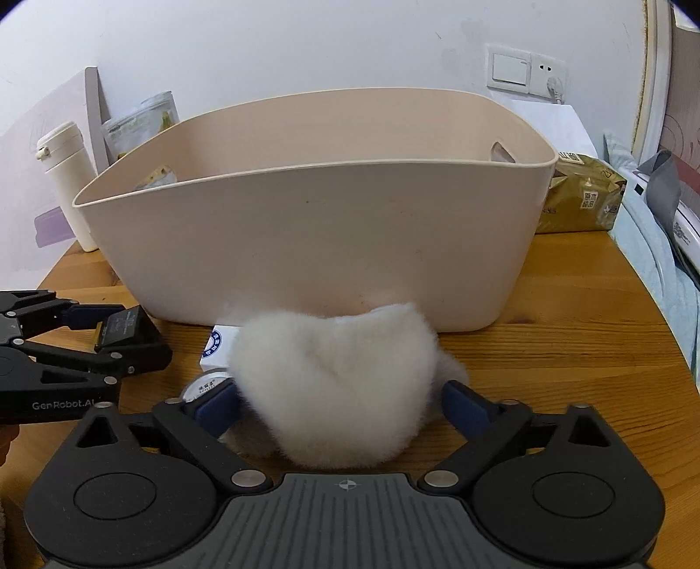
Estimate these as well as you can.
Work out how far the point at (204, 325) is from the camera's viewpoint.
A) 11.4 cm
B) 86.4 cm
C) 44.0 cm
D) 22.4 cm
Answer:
D
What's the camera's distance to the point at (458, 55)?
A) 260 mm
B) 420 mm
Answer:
B
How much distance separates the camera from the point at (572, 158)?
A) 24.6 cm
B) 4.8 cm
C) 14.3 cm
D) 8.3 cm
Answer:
A
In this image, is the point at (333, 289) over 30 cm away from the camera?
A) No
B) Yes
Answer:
A
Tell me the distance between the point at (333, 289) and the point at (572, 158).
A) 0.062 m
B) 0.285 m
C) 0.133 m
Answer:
B
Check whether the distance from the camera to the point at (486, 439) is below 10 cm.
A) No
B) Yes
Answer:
B
